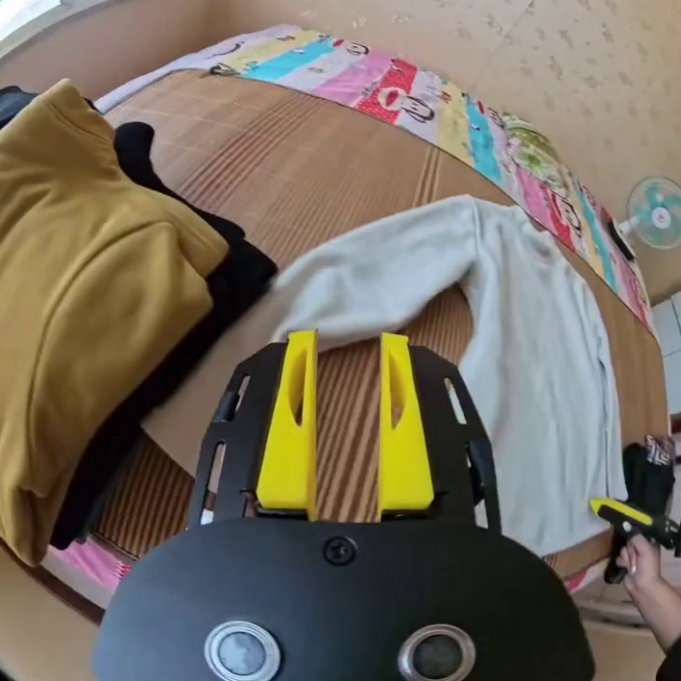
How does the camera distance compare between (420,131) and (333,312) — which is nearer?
(333,312)

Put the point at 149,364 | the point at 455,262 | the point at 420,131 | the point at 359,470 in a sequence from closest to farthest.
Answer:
the point at 149,364 < the point at 359,470 < the point at 455,262 < the point at 420,131

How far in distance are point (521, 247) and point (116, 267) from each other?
55.0 cm

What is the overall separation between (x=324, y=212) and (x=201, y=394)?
25.7cm

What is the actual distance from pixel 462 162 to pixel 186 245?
57.8cm

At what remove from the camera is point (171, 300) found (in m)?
0.146

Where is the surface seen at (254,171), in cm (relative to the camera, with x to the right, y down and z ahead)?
(-12.1, -23.1, 32.0)

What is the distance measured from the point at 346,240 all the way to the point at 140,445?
300mm

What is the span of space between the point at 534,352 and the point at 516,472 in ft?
0.593

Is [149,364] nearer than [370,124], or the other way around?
[149,364]

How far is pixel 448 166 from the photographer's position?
1.475 ft

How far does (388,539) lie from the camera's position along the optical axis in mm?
47

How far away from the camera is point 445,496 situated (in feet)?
0.199

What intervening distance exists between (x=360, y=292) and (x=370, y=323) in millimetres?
37

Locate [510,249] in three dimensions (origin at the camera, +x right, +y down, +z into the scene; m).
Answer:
(0.289, -0.157, 0.392)

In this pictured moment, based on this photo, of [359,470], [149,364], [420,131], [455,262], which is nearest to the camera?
[149,364]

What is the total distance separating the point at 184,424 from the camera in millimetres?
209

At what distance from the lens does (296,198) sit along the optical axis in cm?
32.2

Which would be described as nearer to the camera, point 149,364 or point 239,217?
point 149,364

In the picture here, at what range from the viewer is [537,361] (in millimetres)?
348

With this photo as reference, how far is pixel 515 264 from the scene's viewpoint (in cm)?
38.8

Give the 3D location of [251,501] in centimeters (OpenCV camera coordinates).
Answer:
(-2.4, 4.2, 6.1)

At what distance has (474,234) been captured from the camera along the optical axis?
14.17 inches
